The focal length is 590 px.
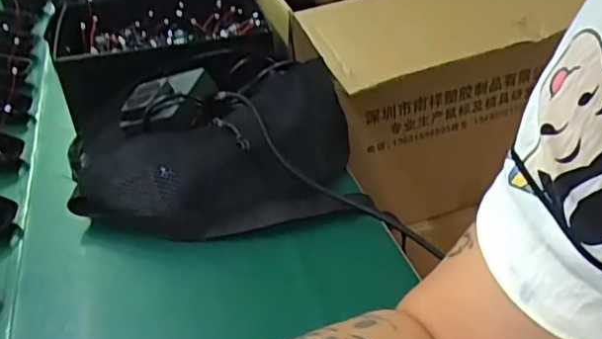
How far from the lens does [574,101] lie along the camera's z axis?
0.231 meters

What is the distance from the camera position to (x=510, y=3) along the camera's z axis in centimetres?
83.5

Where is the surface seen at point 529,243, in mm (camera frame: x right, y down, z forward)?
(94, 30, 243)

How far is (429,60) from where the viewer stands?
0.909m

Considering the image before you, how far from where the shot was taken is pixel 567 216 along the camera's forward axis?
0.750ft

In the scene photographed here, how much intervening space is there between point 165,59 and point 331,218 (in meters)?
0.263

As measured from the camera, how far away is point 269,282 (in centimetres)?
45.9

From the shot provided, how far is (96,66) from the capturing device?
24.84 inches

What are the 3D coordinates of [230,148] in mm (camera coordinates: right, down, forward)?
(-60, -18, 508)

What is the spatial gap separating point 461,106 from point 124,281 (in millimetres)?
581

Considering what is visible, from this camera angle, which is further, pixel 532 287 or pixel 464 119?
pixel 464 119

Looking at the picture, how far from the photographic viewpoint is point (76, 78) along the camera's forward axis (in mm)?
627

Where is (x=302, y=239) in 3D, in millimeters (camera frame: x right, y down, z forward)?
(2, 57, 481)

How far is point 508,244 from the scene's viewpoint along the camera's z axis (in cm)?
25.1

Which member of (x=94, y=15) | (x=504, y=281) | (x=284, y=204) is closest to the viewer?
(x=504, y=281)

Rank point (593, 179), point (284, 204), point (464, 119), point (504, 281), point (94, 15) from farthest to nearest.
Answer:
1. point (464, 119)
2. point (94, 15)
3. point (284, 204)
4. point (504, 281)
5. point (593, 179)

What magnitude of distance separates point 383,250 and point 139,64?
331 mm

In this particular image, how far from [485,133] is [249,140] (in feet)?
1.740

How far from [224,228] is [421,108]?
446 mm

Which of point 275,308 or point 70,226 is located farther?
point 70,226

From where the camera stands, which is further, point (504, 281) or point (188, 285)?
point (188, 285)

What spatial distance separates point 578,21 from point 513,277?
0.108 metres

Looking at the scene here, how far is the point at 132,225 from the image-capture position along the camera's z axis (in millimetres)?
500
